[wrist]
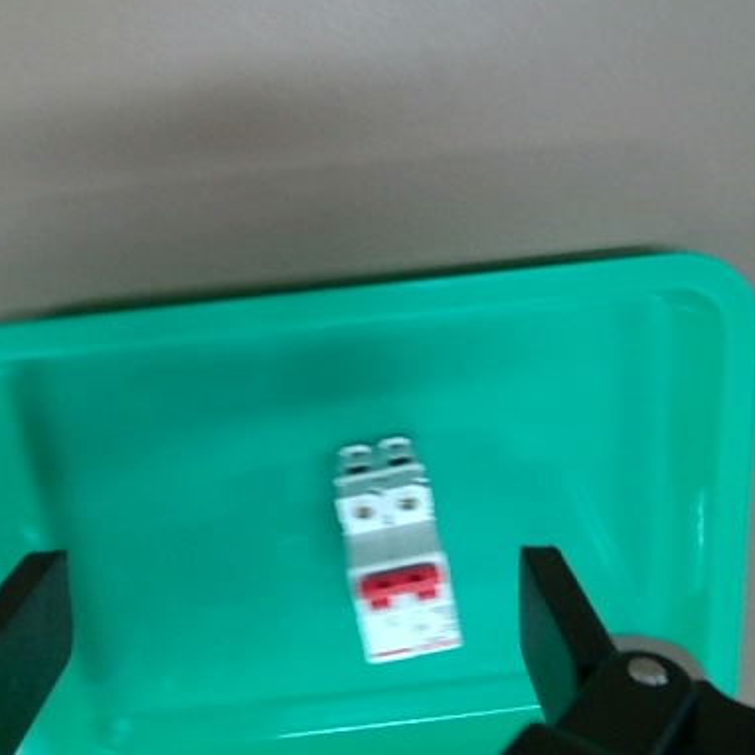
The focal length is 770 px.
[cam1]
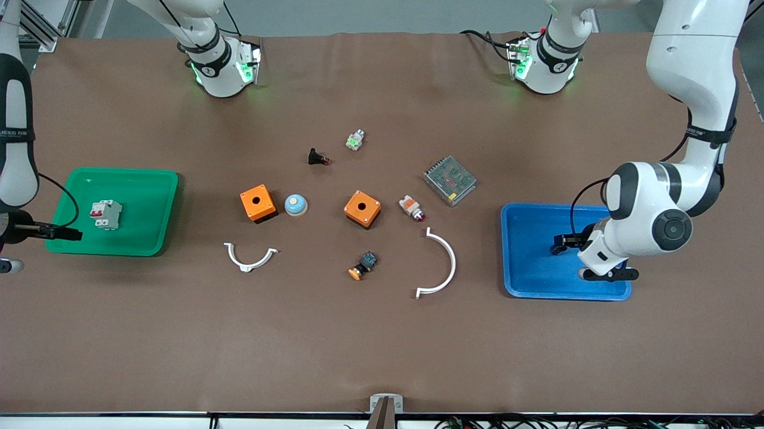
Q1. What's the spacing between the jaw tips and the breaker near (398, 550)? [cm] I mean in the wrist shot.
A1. The distance separating the breaker near (398, 550) from the fingertips is 13.5 centimeters.

